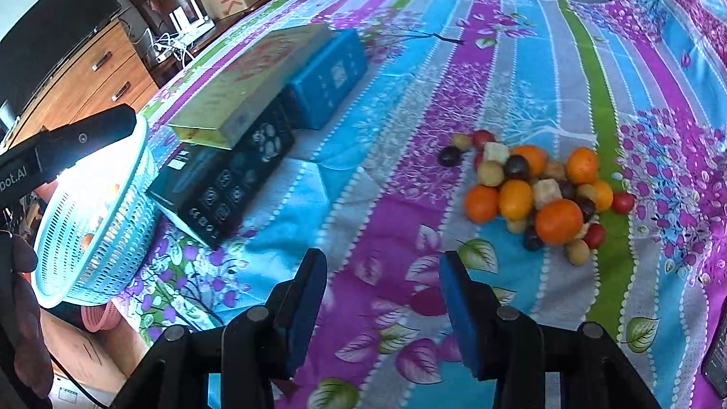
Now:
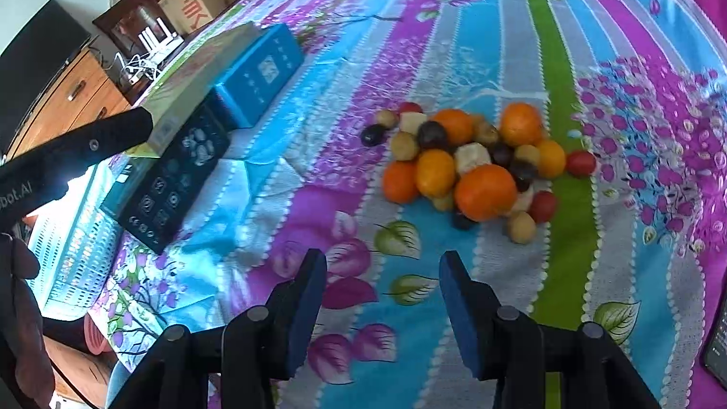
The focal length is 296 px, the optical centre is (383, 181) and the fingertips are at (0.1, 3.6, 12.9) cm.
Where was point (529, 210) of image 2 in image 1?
[584, 238]
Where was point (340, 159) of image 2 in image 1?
[419, 175]
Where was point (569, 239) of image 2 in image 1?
[612, 264]
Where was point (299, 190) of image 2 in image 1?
[379, 200]
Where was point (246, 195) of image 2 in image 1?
[322, 199]
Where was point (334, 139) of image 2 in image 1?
[410, 154]
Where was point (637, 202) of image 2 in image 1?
[662, 238]
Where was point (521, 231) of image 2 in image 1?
[578, 255]
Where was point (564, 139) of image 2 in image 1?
[610, 180]
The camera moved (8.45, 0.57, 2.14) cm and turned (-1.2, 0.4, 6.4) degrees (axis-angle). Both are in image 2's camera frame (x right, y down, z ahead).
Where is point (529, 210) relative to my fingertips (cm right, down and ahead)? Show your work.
Same point in image 1: (584, 238)
Lens distortion: too large to triangulate
Depth ≈ 22.9 cm
Right of the camera ≈ 12.4 cm
Down from the camera ≈ 2.5 cm
From the fingertips = (right, down, depth) − fingertips = (12.4, 2.5, 22.9) − (0.1, 3.6, 12.9) = (12.3, -1.1, 10.0) cm
Between the fingers? no
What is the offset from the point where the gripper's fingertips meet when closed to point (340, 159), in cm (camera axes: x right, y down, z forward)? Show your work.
Same point in image 1: (419, 175)
Lens distortion: small
Corrected for the turn = (419, 175) rotated by (1.2, -0.4, -6.4) degrees = (416, 165)
Disparity in x = 416 − 340 = 76 px
Pixels from centre = 416 − 383 = 33 px
Depth = (focal length × move right − pixels from centre × move ahead) / disparity = (296 × 8.45 − 33 × 2.14) / 76 = (2501.2 − 70.62) / 76 = 2430.58 / 76 = 32.0 cm
Right of the camera = (x − centre x) × depth / focal length = (340 − 383) × 32.0 / 296 = -4.6 cm
Down from the camera = (y − centre y) × depth / focal length = (159 − 181) × 32.0 / 296 = -2.4 cm
From the fingertips = (right, down, depth) − fingertips = (-4.6, -2.4, 32.0) − (0.1, 3.6, 12.9) = (-4.7, -6.0, 19.1) cm
Between the fingers? no
